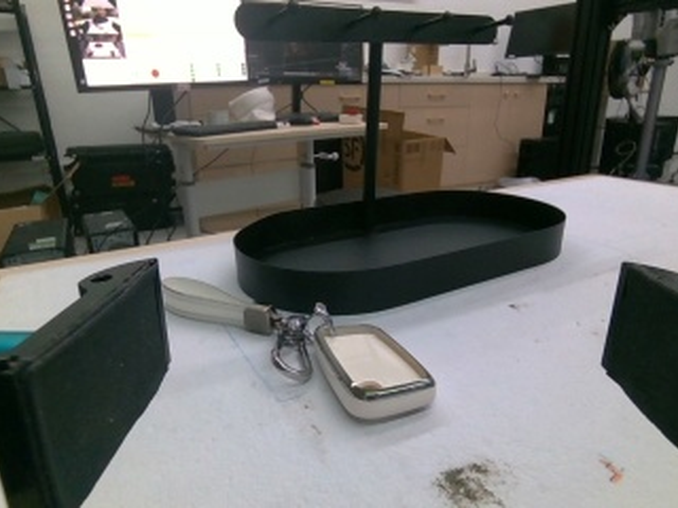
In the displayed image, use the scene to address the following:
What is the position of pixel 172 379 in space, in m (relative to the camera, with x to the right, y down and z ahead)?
(-0.083, 0.063, 0.229)

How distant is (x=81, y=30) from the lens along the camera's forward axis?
139.1 centimetres

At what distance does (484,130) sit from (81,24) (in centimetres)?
249.5

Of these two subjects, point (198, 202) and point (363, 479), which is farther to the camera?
point (198, 202)

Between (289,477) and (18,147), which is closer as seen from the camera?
(289,477)

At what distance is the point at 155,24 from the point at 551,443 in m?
1.710

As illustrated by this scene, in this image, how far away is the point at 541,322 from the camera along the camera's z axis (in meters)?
0.280

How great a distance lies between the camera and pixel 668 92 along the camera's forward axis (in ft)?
11.530

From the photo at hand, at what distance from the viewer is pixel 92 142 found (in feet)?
8.994

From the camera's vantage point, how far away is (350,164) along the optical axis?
2.494 m

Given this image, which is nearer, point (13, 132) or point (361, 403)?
point (361, 403)

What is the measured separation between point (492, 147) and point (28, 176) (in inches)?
114.11

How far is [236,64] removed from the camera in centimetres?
170.6

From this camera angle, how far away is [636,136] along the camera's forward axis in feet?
11.202

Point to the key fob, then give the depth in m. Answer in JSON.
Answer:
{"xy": [376, 371], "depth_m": 0.211}

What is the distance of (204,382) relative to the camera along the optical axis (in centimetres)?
22.8

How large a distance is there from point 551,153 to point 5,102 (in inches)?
127.87

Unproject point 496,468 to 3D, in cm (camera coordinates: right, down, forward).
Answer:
(6.0, 8.1, 17.2)
